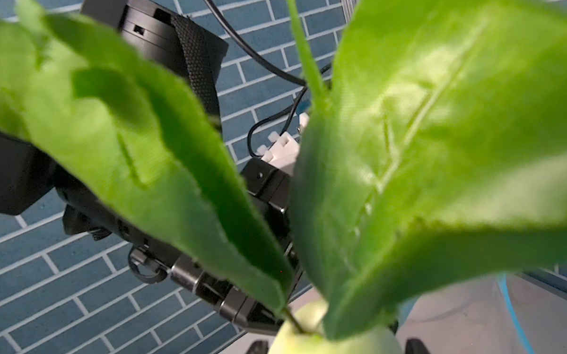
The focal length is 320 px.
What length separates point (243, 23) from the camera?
23.56 inches

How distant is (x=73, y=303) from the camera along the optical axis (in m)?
0.584

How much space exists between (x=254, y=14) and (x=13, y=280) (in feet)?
1.801

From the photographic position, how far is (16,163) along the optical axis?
16.2cm

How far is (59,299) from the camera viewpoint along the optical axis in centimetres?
57.6

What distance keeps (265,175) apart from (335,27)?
60.2 cm

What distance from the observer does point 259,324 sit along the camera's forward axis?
0.158m

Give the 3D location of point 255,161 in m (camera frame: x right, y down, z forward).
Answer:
(-0.012, -0.007, 0.163)

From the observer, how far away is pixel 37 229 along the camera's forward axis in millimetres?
545

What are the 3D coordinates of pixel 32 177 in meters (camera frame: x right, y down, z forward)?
(-0.115, 0.000, 0.171)

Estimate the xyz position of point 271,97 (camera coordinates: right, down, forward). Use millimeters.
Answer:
(-18, -147, 645)

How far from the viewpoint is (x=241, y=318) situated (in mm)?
157

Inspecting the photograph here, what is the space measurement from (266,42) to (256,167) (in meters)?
0.517

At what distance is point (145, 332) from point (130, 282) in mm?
99

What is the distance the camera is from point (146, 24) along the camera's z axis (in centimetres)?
16.7

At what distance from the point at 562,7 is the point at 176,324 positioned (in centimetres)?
77.5

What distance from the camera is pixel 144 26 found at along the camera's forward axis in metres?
0.167
